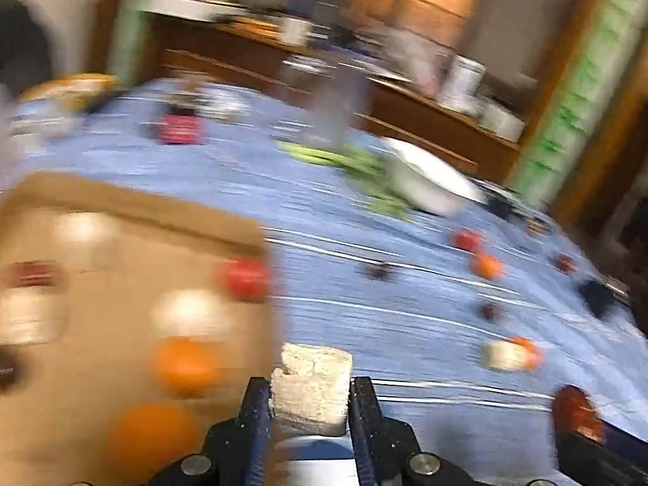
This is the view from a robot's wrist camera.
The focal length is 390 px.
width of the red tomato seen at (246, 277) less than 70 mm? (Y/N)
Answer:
Y.
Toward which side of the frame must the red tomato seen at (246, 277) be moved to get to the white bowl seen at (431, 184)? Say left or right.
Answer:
Right.
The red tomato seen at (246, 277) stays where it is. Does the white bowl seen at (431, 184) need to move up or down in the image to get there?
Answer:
Down.
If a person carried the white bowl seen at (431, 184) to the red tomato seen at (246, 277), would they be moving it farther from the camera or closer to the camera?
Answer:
Closer.
